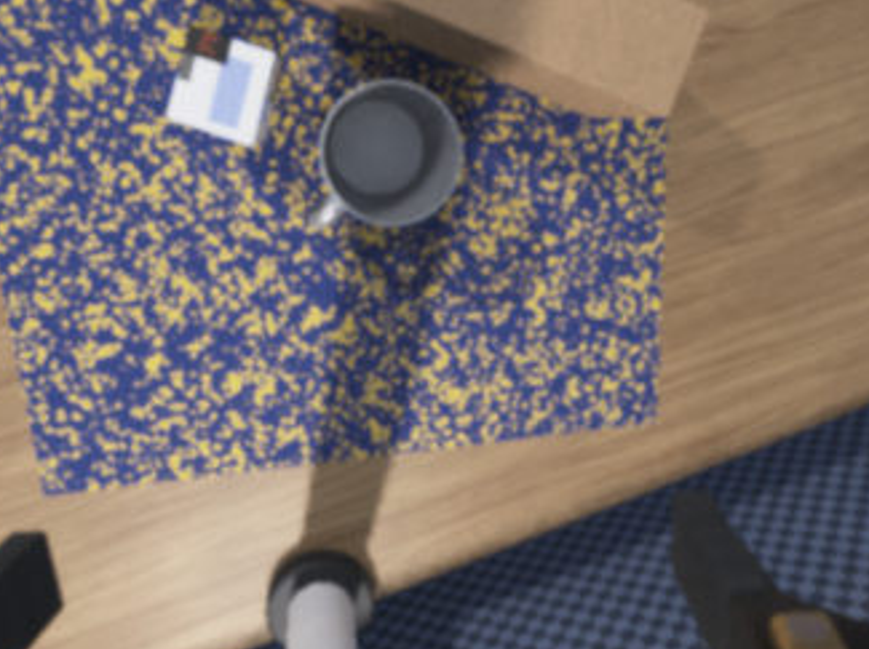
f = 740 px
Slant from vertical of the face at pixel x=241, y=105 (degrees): 90°
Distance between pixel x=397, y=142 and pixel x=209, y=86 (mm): 168 mm
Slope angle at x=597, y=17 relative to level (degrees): 0°
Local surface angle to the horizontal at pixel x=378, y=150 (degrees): 0°
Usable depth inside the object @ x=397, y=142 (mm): 105 mm
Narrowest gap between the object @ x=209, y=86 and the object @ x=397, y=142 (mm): 35 mm
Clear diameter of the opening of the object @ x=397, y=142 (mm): 83 mm
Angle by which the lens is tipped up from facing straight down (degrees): 18°
